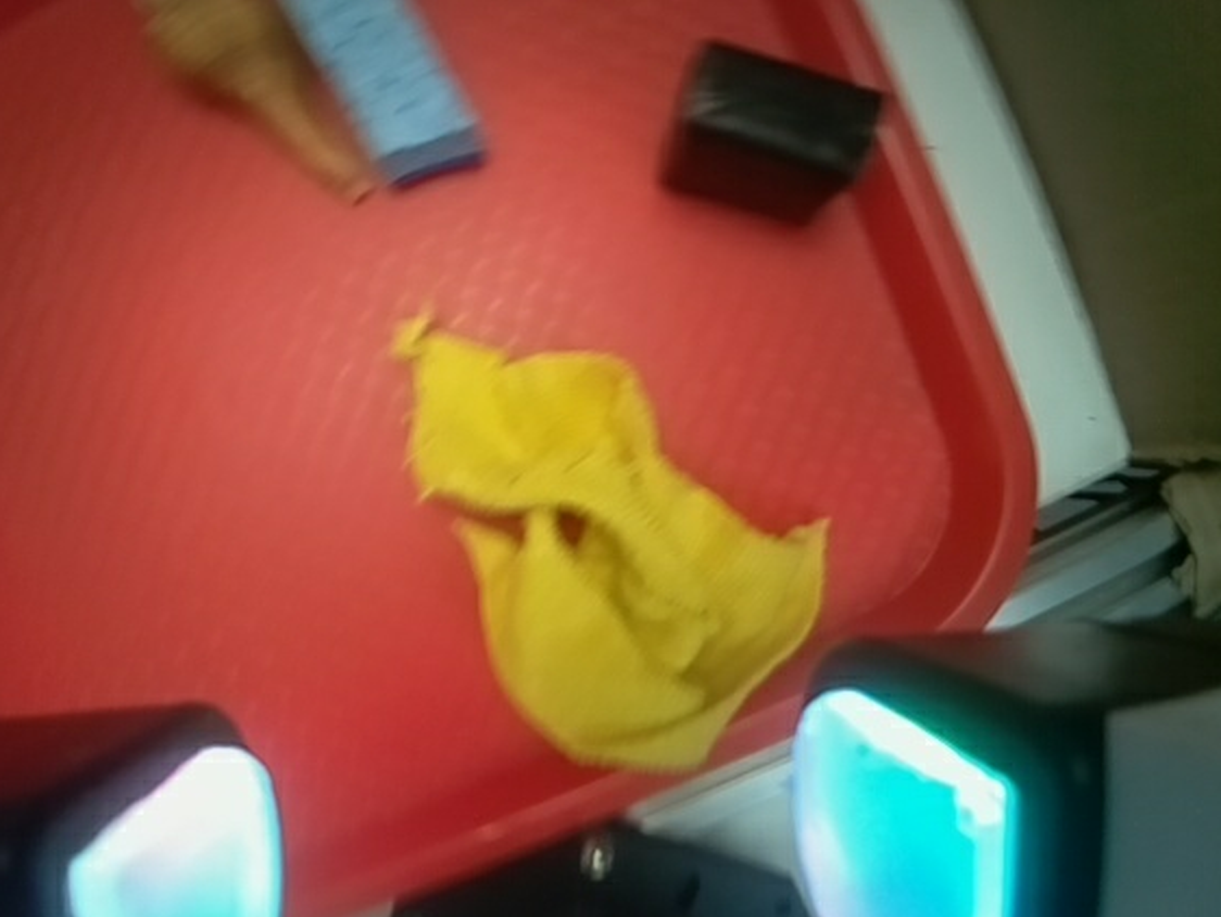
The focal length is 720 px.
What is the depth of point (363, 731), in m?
0.213
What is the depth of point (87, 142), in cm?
20.0
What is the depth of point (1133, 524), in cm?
21.2
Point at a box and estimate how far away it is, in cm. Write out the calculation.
Location: (772, 129)
Edges: (675, 108), (865, 165)
Span in pixels = √((865 − 675)² + (165 − 108)²) = 198 px
Physical span ≈ 4.8 cm
Depth = focal length × physical span / span in pixels = 720 × 4.8 / 198 = 17.5 cm
